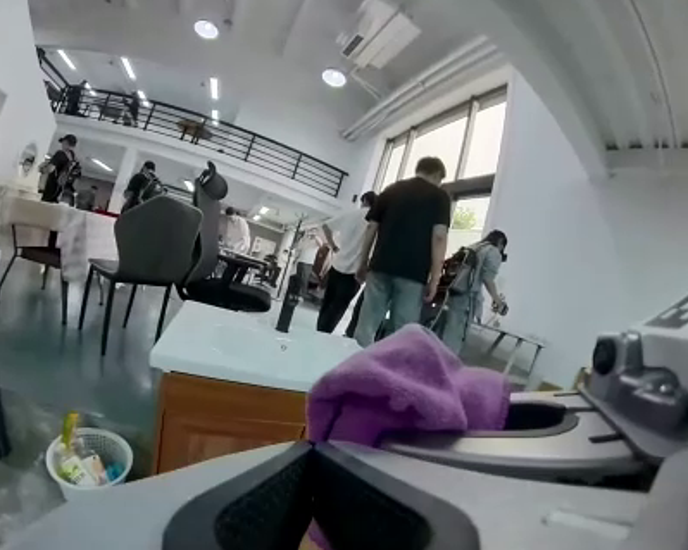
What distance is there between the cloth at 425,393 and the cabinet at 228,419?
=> 456mm
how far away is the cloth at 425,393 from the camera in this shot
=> 95mm
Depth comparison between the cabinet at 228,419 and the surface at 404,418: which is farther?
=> the cabinet at 228,419
